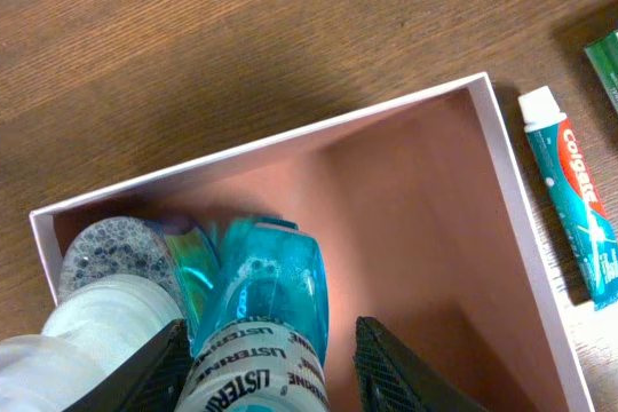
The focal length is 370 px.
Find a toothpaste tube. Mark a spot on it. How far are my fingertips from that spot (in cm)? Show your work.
Where the fingertips would meet: pixel (272, 338), depth ≈ 9.5 cm
Toothpaste tube: pixel (552, 136), depth ≈ 22.1 cm
Ahead = object depth − fingertip depth = 22.1 − 9.5 = 12.6 cm
Right of the fingertips ≈ 16.7 cm
Down from the fingertips ≈ -7.6 cm
Straight-line distance = √(ahead² + right² + down²) = √(12.6² + 16.7² + (-7.6)²) = 22.3 cm
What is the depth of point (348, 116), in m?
0.152
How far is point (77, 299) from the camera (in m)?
0.111
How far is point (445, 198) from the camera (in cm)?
24.0
